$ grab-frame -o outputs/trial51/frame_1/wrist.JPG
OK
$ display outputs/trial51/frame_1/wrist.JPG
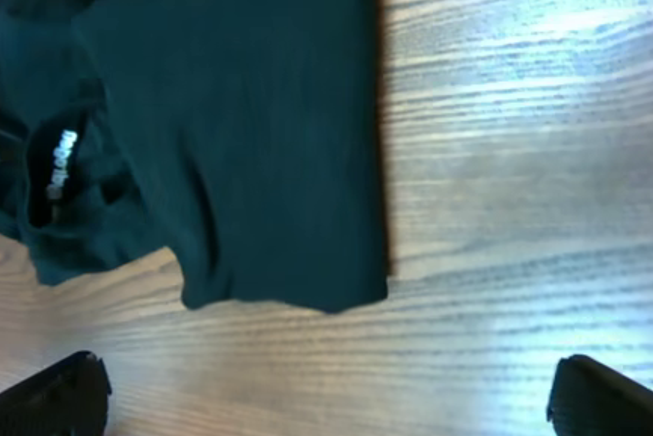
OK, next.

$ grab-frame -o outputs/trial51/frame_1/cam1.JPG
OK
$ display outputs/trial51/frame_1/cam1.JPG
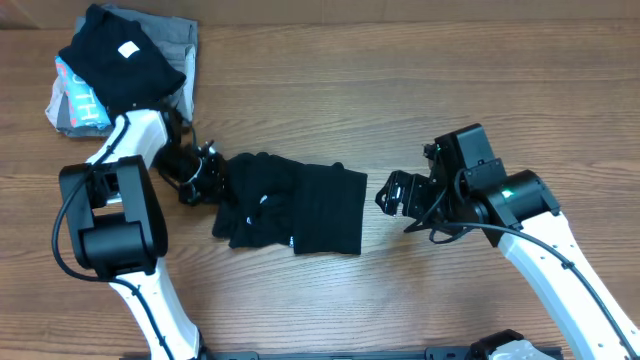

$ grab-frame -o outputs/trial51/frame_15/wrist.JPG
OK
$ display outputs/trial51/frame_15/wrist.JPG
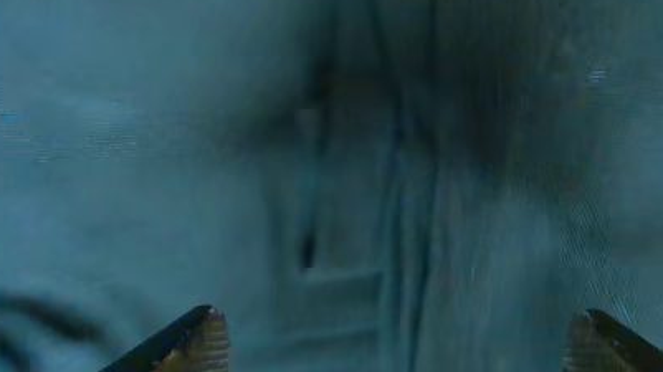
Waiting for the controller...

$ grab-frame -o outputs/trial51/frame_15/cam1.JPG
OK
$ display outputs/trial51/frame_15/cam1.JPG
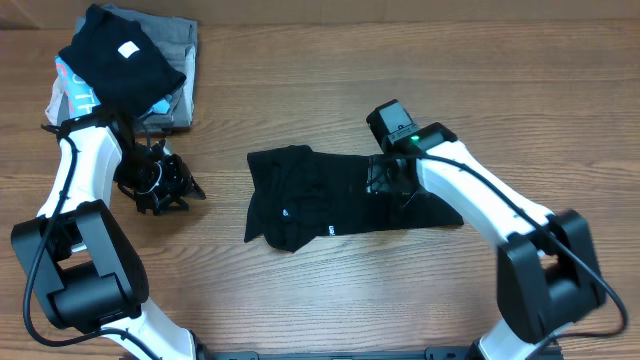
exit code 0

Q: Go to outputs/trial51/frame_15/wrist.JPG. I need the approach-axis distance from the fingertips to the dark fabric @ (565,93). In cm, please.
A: About 6.0 centimetres
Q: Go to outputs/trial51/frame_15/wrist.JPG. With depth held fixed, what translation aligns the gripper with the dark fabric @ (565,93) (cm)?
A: 4.4 centimetres to the right; 2.5 centimetres up
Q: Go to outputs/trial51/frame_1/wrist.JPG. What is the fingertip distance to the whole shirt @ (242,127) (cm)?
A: About 20.2 centimetres
